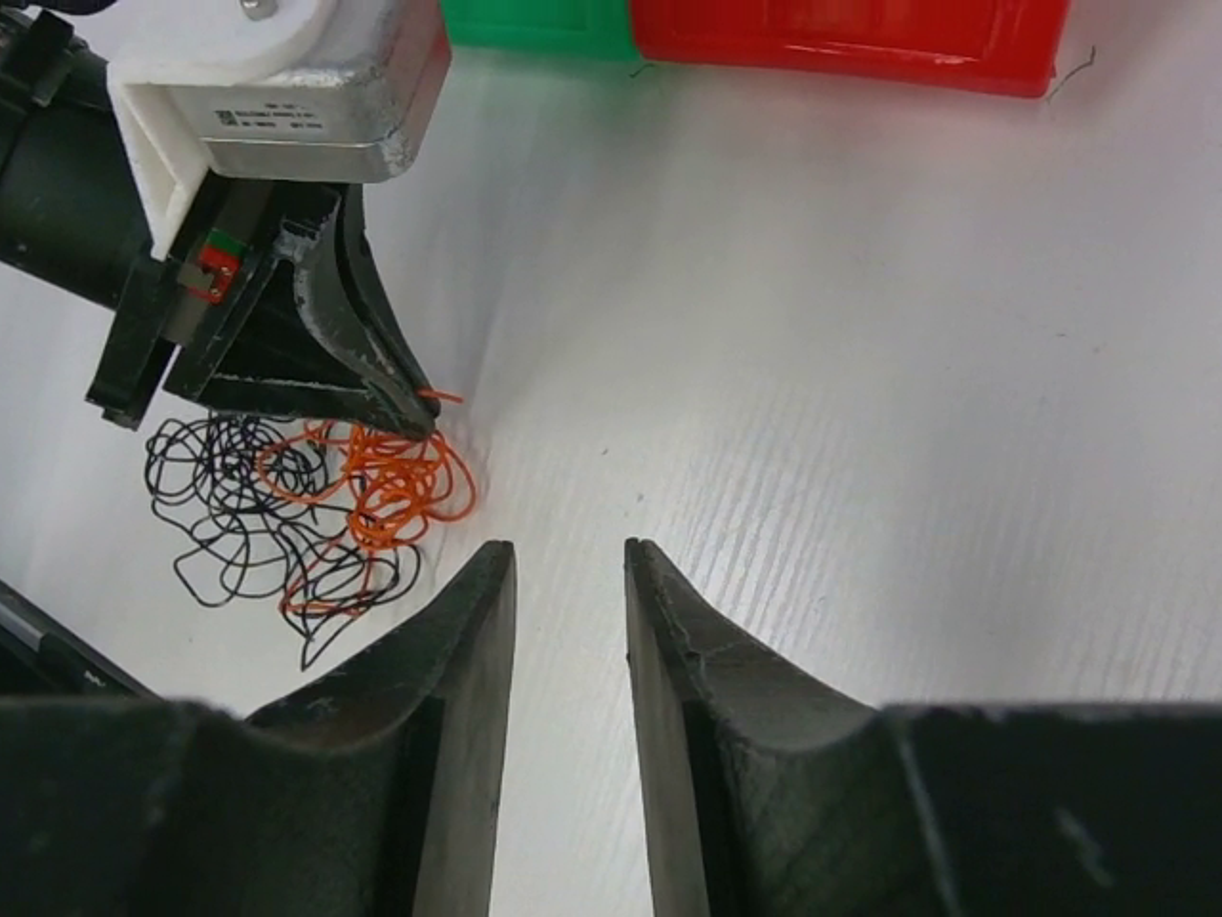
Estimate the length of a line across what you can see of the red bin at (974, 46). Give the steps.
Physical size ≈ 11.6 cm
Edge pixels: (640, 48), (1054, 48)
Apparent size = 1054 - 640 = 414 px
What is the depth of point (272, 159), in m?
0.160
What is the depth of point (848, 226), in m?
0.248
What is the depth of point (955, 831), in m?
0.031
